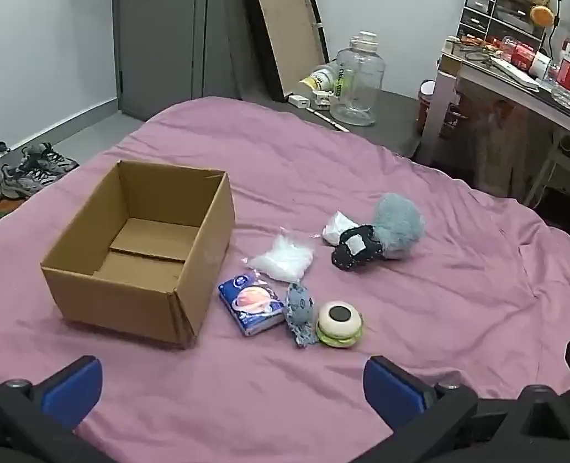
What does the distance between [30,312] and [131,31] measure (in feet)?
4.986

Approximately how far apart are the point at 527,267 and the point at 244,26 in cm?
79.9

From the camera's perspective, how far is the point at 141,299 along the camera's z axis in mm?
348

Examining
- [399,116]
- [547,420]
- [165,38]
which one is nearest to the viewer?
[547,420]

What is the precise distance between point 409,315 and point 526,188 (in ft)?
2.488

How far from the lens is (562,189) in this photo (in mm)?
1043

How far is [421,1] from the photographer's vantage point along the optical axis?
1.008 m

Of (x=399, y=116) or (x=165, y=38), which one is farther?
(x=165, y=38)

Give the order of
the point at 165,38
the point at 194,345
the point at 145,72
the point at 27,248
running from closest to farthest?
the point at 194,345 → the point at 27,248 → the point at 165,38 → the point at 145,72

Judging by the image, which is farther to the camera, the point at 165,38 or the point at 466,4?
the point at 165,38

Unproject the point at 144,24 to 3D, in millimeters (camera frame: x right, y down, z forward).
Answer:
(-550, -869, 1474)

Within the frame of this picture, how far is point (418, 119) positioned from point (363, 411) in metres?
0.815

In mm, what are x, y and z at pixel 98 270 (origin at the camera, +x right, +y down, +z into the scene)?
(-228, 46, 466)

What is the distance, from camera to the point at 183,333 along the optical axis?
37.9cm

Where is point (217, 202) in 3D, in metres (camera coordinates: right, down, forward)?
(-0.074, -0.032, 0.450)

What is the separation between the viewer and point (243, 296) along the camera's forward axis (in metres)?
0.438

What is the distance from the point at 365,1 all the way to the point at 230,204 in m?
0.937

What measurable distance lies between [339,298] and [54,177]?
1.149m

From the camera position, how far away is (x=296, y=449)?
0.330 metres

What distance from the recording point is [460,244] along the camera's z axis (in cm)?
59.9

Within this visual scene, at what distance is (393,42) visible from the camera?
1.119 m

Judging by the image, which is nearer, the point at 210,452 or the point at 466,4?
the point at 210,452

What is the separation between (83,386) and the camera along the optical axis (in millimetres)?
107
